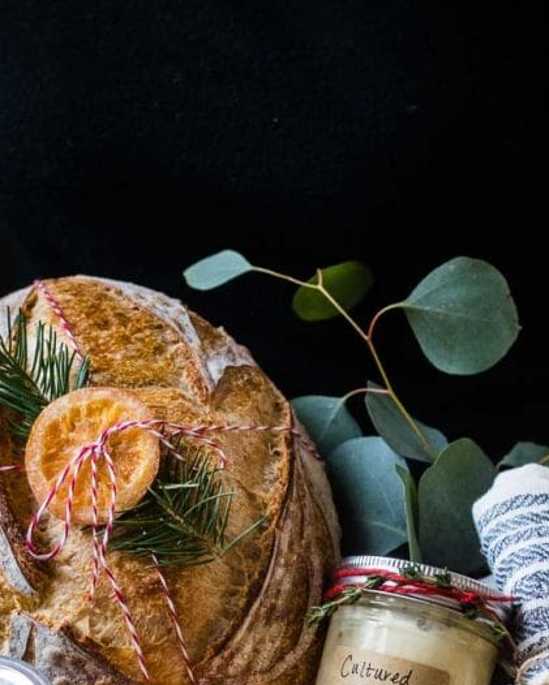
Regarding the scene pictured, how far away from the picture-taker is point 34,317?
937 mm

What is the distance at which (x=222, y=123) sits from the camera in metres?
1.14

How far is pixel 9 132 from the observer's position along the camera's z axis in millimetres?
1183

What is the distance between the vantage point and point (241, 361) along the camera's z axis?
0.95 metres

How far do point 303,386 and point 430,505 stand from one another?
26 cm

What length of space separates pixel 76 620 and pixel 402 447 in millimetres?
255

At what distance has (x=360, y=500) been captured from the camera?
972mm

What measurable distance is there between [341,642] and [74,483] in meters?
0.16

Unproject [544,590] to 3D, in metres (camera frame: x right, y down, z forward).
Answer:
(0.14, 0.13, 0.87)

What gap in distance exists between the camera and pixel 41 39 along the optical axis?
116 centimetres

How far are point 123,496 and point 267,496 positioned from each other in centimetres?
9

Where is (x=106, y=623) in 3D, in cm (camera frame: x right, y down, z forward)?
(-8, 14, 85)

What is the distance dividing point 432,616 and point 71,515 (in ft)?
0.62

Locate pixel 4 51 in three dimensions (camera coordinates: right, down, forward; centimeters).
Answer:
(-19, -20, 118)

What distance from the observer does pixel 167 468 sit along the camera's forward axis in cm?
86

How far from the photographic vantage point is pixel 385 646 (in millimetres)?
851

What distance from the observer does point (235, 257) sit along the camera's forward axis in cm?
99

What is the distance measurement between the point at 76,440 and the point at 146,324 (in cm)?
10
